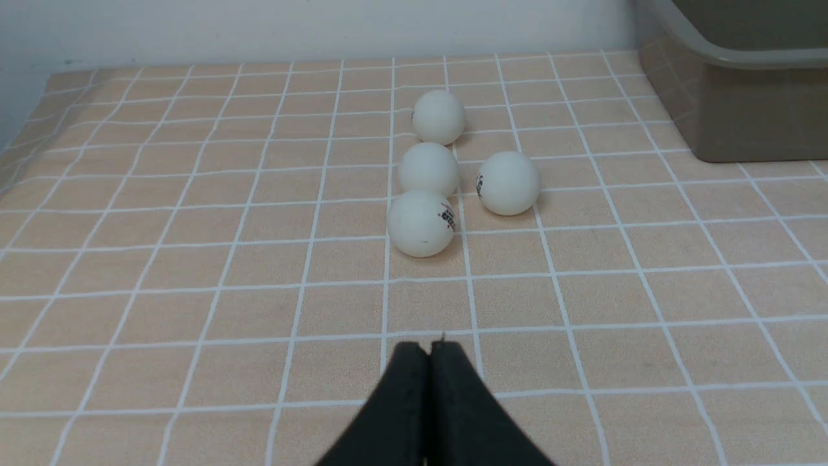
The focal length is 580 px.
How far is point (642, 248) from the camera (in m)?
0.345
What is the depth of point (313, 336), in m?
0.306
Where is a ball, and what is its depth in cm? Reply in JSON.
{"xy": [507, 180], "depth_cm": 35.4}
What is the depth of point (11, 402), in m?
0.282
